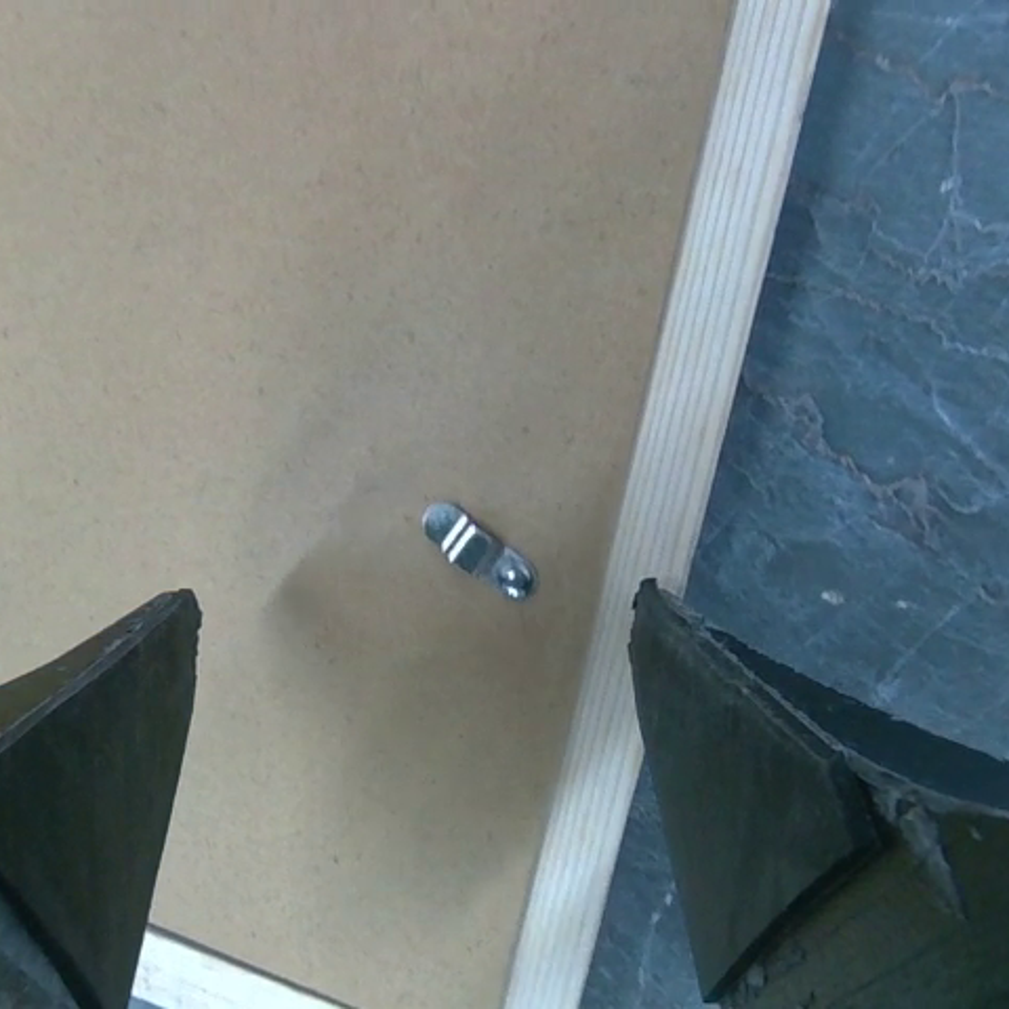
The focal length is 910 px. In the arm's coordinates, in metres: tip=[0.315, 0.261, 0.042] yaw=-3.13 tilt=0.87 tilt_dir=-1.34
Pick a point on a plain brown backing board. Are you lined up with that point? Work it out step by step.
Plain brown backing board: at (57, 299)
Spot straight below the gripper: (446, 589)
Error right in the picture ~ -0.084 m
Error up in the picture ~ 0.059 m
Picture right, in the arm's axes = (cos(yaw), sin(yaw)) = (cos(-3.13), sin(-3.13)) = (-1.000, -0.012)
Picture up, in the arm's axes = (-sin(yaw), cos(yaw)) = (0.012, -1.000)
Move = error right * picture right + error up * picture up = -0.084 * (-1.000, -0.012) + 0.059 * (0.012, -1.000) = (0.085, -0.058) m
Target = tip + move = (0.315, 0.261) + (0.085, -0.058) = (0.400, 0.203) m
Length of the move = sqrt(0.085**2 + (-0.058)**2) = 0.103 m
Lined up (within 0.02 m)? 0.103 >= 0.02, so no
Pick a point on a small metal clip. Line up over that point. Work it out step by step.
Small metal clip: at (474, 547)
Spot straight below the gripper: (446, 589)
Error right in the picture ~ 0.006 m
Error up in the picture ~ 0.009 m
Picture right, in the arm's axes = (cos(yaw), sin(yaw)) = (cos(-3.13), sin(-3.13)) = (-1.000, -0.012)
Picture up, in the arm's axes = (-sin(yaw), cos(yaw)) = (0.012, -1.000)
Move = error right * picture right + error up * picture up = 0.006 * (-1.000, -0.012) + 0.009 * (0.012, -1.000) = (-0.006, -0.009) m
Target = tip + move = (0.315, 0.261) + (-0.006, -0.009) = (0.309, 0.252) m
Length of the move = sqrt((-0.006)**2 + (-0.009)**2) = 0.011 m
Lined up before the move (within 0.02 m)? 0.011 < 0.02, so yes
